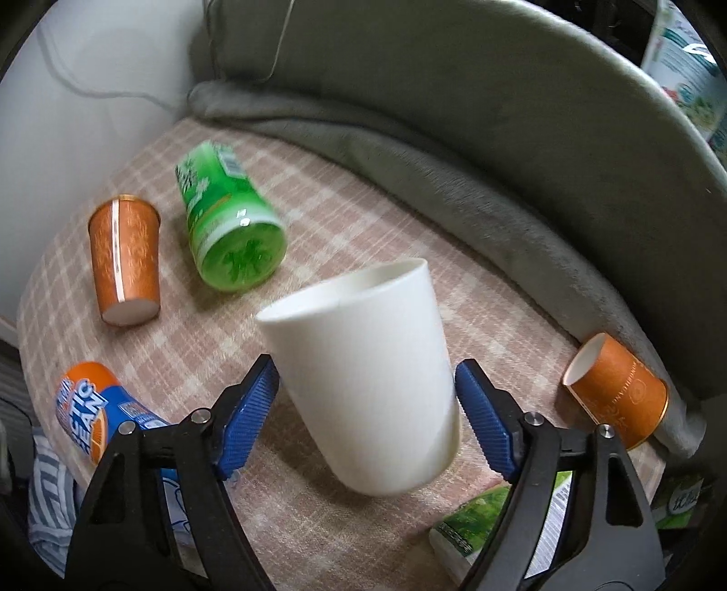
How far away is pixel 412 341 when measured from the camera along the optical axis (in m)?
0.088

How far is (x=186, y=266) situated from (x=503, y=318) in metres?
0.256

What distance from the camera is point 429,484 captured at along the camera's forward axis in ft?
0.458

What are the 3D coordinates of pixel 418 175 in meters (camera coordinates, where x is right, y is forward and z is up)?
(0.043, 0.209, 0.090)

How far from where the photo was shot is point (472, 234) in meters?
0.206

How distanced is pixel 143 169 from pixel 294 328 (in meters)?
0.352

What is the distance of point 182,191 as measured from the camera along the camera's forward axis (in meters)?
0.168

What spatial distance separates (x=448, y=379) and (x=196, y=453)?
3.61 inches

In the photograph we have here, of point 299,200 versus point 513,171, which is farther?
point 299,200

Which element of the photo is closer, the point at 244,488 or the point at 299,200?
the point at 244,488

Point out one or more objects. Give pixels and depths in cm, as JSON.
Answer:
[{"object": "grey blanket", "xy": [454, 150], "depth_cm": 20.8}, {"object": "white cup", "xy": [368, 387], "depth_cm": 8.5}]

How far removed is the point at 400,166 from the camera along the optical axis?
21.5 centimetres

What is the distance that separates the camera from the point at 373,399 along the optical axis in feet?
0.282

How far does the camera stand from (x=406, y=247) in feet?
0.715

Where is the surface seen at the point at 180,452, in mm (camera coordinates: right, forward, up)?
(-51, 55, -45)

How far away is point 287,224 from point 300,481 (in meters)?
0.191

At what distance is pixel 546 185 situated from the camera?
0.170m

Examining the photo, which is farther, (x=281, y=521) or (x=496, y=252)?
(x=496, y=252)
